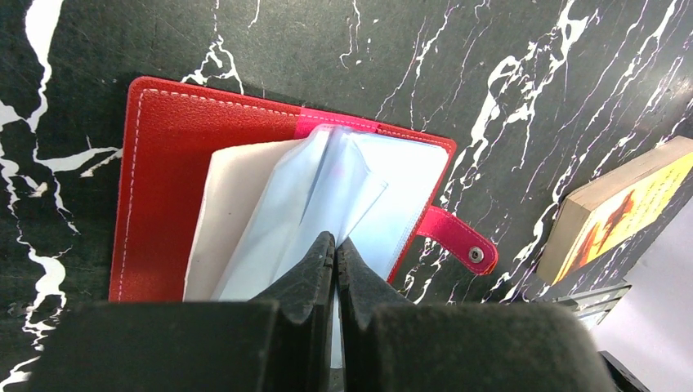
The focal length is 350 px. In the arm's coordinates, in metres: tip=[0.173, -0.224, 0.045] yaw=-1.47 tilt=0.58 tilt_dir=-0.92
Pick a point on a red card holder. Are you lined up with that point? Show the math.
Red card holder: at (164, 164)
Where the gripper would land: (323, 227)
Error right in the image ≈ -0.053 m
Error up in the image ≈ 0.038 m
Image right, in the arm's axes = (cos(yaw), sin(yaw)) = (cos(-1.47), sin(-1.47)) = (0.101, -0.995)
Image up, in the arm's axes = (-sin(yaw), cos(yaw)) = (0.995, 0.101)
Move = error right × image right + error up × image up = -0.053 × (0.101, -0.995) + 0.038 × (0.995, 0.101) = (0.032, 0.057) m
Goal = tip + move = (0.173, -0.224) + (0.032, 0.057) = (0.205, -0.167) m
Distance to move = √(0.032² + 0.057²) = 0.065 m
Lined up (within 0.02 m)? 0.065 ≥ 0.02, so no
